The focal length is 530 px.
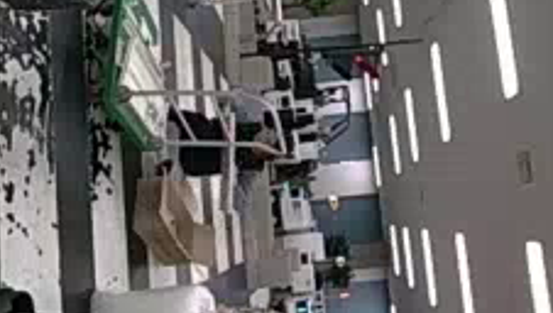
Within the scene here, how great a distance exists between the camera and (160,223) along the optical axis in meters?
3.070

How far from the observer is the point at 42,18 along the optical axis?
2.290m

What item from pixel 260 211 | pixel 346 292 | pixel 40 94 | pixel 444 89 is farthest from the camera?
pixel 346 292

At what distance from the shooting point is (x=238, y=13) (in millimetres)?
7118

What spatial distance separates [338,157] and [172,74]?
30.695 feet

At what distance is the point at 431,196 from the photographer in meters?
7.966

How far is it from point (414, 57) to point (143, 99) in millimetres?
5897

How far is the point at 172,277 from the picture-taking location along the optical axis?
12.187 ft

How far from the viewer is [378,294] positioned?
44.512 feet

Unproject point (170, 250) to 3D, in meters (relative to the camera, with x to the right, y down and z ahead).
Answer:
(-0.634, 0.564, 3.198)

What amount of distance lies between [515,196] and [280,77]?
207.42 inches

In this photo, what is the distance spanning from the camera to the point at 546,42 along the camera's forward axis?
3579mm

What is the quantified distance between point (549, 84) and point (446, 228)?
3.874 meters

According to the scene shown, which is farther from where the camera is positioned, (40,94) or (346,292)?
(346,292)

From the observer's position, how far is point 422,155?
8378 millimetres

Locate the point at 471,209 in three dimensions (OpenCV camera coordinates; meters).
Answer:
(2.171, 0.586, 5.860)

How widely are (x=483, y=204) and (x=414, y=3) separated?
3.530m

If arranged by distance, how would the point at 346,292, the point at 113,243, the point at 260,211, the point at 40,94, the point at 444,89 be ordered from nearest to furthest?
the point at 40,94 < the point at 113,243 < the point at 444,89 < the point at 260,211 < the point at 346,292

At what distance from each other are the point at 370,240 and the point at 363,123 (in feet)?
9.835

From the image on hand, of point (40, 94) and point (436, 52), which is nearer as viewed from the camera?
point (40, 94)

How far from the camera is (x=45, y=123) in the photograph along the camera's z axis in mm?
2219

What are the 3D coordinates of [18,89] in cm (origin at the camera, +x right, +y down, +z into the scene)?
(-98.4, -25.8, 205.1)

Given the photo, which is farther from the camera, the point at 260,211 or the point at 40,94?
the point at 260,211
